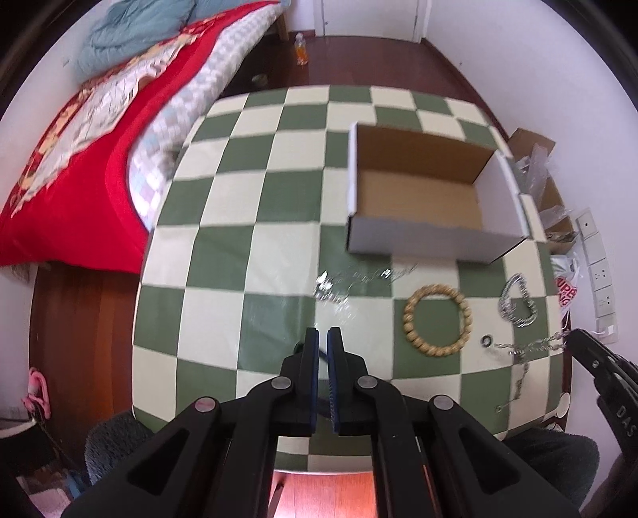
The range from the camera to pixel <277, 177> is 28.9 centimeters.
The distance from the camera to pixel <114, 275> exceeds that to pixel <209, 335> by 50.6 centimeters.
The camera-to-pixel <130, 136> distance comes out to 29.0 centimeters.
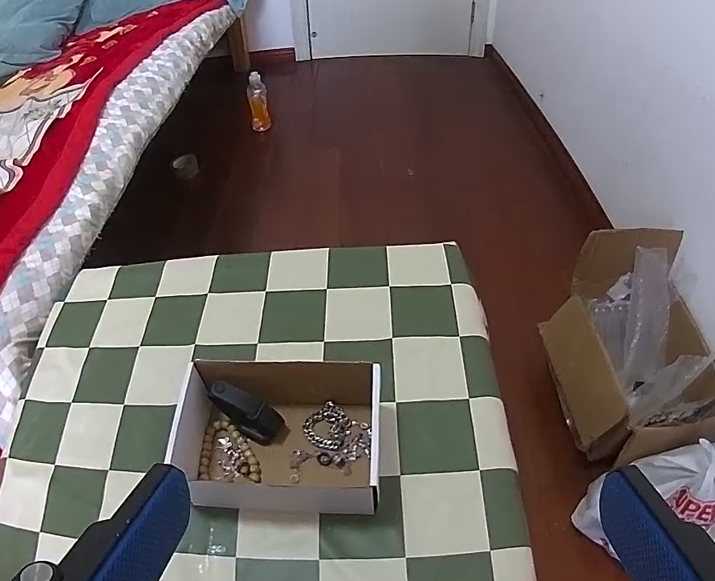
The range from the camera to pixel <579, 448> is 80.6 centimeters.
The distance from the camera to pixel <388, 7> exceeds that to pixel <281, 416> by 165.3 centimeters.
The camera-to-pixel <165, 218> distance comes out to 145.3 centimeters.
